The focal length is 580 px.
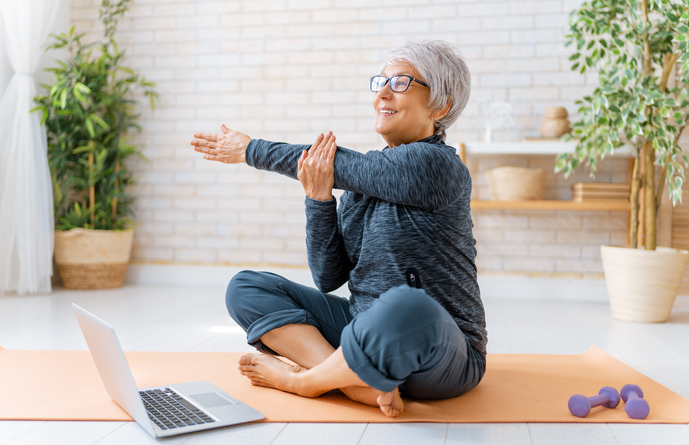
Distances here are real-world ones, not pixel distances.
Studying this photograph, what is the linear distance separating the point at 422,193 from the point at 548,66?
2.58 meters

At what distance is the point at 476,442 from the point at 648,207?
2191 mm

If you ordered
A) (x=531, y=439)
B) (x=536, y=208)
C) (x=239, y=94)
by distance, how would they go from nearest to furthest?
(x=531, y=439) → (x=536, y=208) → (x=239, y=94)

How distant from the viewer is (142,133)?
4.01m

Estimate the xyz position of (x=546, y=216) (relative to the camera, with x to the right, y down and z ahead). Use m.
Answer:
(1.25, -0.04, 3.56)

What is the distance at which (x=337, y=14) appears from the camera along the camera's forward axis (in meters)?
3.78

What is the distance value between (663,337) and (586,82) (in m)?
1.68

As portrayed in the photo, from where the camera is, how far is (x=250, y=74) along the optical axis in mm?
3891

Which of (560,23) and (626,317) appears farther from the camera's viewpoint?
(560,23)

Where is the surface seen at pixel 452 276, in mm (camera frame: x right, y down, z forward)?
(265, 133, 1417)

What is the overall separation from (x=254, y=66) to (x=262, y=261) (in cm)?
132

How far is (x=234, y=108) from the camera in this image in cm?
392

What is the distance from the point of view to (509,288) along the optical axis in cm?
356

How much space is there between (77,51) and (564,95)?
10.5 ft

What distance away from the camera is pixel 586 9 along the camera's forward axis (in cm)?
281

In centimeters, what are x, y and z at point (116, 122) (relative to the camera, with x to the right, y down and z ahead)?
(-155, -68, 391)

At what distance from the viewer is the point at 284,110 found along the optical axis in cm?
385

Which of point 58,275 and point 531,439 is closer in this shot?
point 531,439

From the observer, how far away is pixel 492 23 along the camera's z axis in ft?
11.7

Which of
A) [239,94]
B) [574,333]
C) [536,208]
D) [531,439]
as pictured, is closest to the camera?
[531,439]

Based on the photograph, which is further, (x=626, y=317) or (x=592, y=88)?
(x=592, y=88)

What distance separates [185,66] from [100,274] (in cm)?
150

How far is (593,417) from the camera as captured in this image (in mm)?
1396
